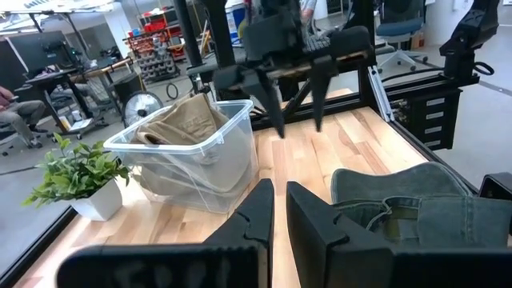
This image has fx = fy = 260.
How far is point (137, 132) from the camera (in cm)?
53.5
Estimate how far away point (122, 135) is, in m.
0.551
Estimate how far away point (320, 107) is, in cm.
32.8
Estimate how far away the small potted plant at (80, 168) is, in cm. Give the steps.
Real size ≈ 13.4 cm
Edges: (72, 206), (86, 145)
Size in pixels = sqrt((86 - 72)^2 + (206 - 145)^2) = 63 px
Depth = focal length * real size / size in pixels = 260 * 13.4 / 63 = 55.3 cm
